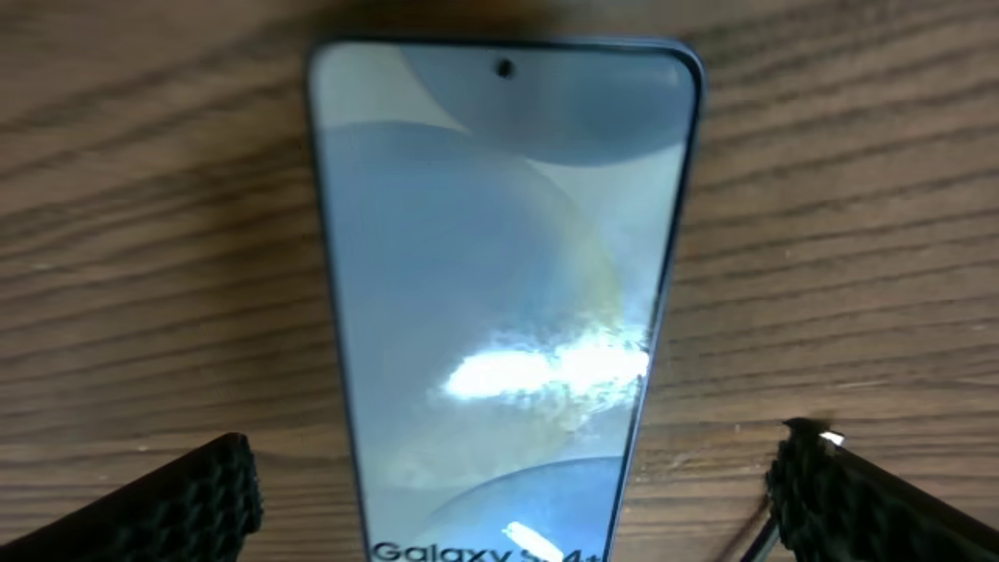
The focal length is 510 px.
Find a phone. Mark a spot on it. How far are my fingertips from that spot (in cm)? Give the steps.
Where the fingertips would meet: at (495, 461), depth ≈ 9.5 cm
Phone: at (504, 149), depth ≈ 9.9 cm
Ahead = object depth - fingertip depth = 9.9 - 9.5 = 0.4 cm
Right of the fingertips ≈ 0.2 cm
Down from the fingertips ≈ -6.0 cm
Distance = sqrt(ahead^2 + right^2 + down^2) = sqrt(0.4^2 + 0.2^2 + (-6.0)^2) = 6.0 cm
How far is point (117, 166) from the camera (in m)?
0.109
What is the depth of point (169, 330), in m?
0.128
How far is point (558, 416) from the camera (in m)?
0.130
